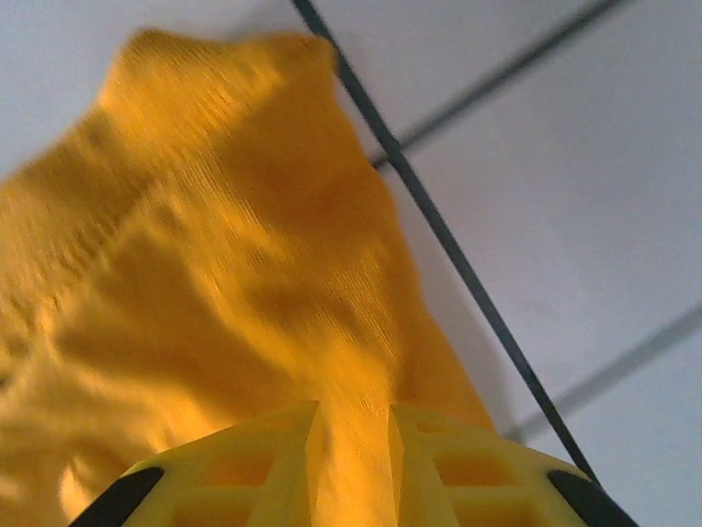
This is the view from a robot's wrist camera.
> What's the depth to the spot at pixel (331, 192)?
approx. 10.5 centimeters
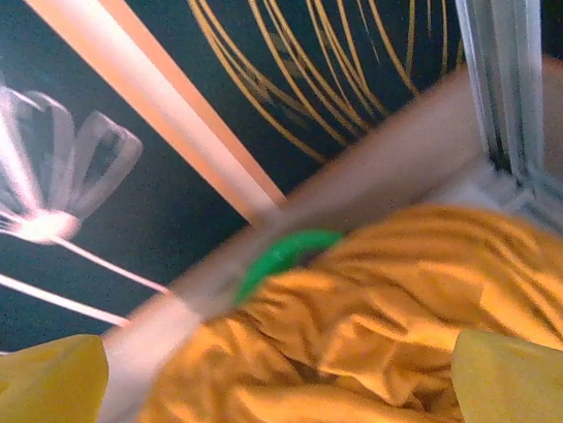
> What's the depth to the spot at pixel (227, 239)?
approx. 39.1 centimeters
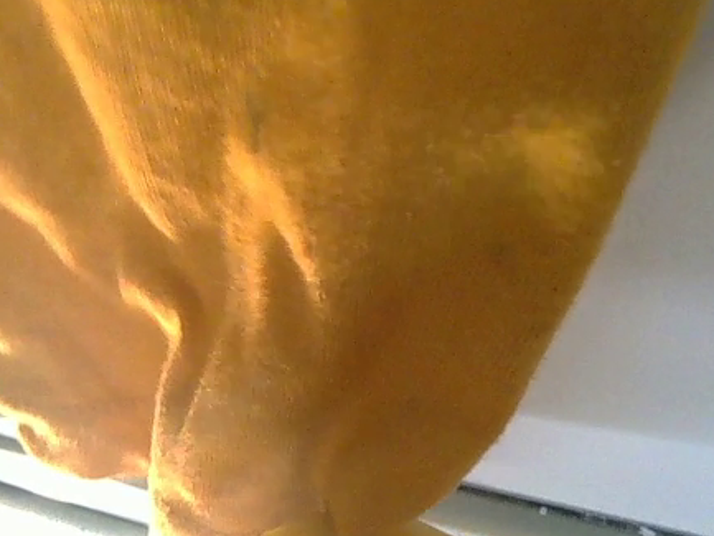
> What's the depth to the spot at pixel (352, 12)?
approx. 6.4 centimeters
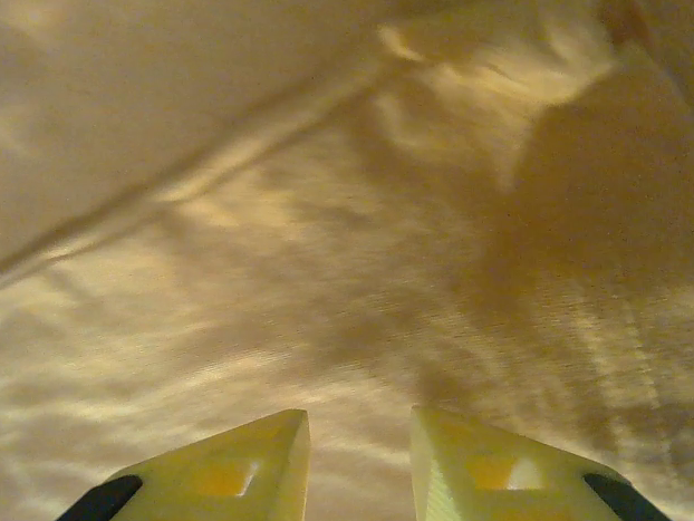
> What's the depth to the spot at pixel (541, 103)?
approx. 7.0 centimeters
